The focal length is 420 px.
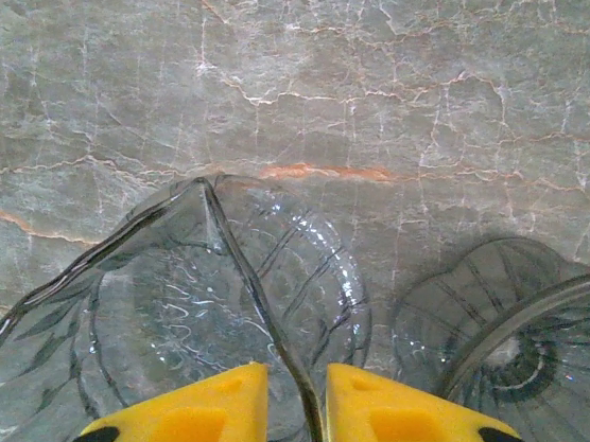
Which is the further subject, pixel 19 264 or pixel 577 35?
pixel 19 264

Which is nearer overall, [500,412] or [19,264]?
[500,412]

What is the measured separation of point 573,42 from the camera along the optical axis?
0.517ft

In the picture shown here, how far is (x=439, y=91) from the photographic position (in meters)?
0.164

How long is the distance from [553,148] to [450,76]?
0.050 metres

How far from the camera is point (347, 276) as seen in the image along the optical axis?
173 millimetres

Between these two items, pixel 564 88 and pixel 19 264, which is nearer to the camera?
pixel 564 88

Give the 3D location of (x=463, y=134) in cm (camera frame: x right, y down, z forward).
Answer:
(6.7, -3.5, 16.4)

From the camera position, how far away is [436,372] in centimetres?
17.5

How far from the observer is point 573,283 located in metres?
0.163

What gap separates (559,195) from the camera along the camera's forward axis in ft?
0.537

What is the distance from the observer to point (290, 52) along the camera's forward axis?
6.57 inches

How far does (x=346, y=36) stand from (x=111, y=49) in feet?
0.317

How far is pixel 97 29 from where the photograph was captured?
172 mm

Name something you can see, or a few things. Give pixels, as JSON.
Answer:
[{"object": "clear glass carafe", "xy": [166, 326]}]

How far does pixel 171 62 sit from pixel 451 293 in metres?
0.150

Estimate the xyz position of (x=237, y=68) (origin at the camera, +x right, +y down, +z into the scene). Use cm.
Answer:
(-2.3, -6.2, 16.9)

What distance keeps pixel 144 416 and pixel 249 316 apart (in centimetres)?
9.9
